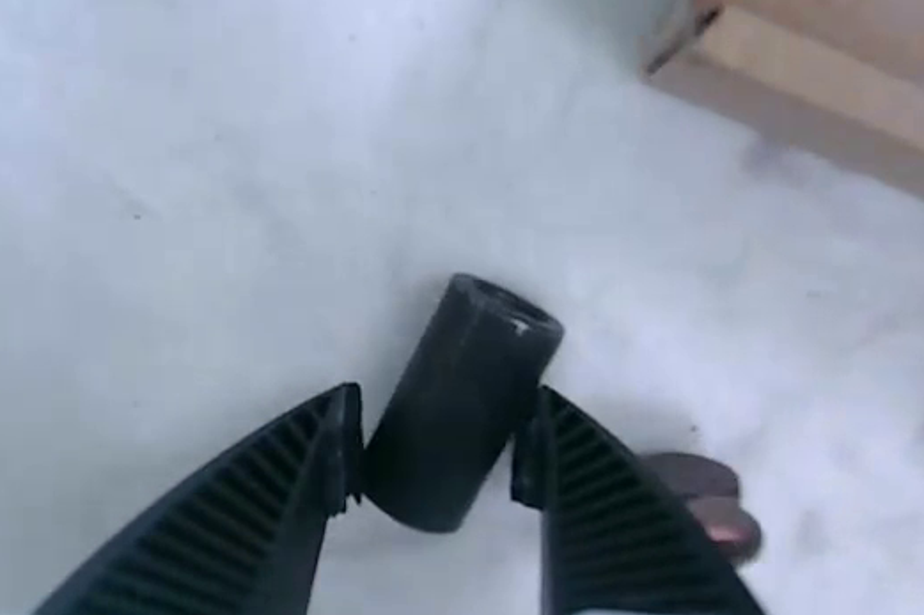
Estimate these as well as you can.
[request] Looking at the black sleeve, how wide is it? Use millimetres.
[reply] 19 millimeters
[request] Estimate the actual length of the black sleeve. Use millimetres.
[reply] 40 millimeters
